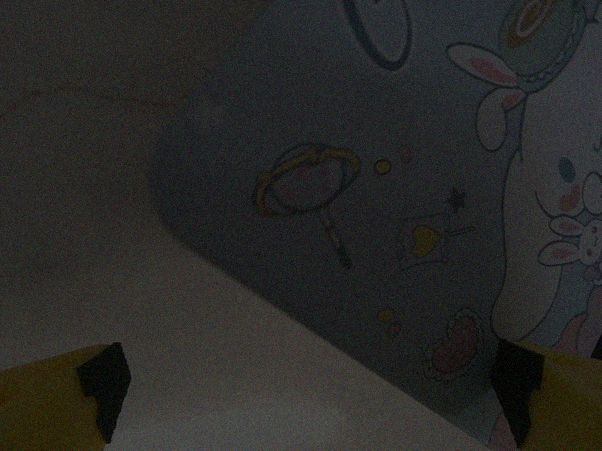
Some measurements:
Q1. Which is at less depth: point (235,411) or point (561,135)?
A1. Point (561,135), it seems.

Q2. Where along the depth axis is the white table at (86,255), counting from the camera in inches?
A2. 4.7 inches or so.

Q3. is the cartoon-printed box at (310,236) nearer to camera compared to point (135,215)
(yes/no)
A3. Yes

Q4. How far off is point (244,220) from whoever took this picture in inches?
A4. The camera is 3.4 inches from point (244,220).

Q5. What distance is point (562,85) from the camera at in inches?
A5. About 3.9 inches from the camera.

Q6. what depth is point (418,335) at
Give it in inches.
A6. Around 3.8 inches.

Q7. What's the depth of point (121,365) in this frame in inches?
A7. That's 3.6 inches.

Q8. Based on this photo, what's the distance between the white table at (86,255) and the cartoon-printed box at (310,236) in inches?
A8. Best guess: 3.1 inches.

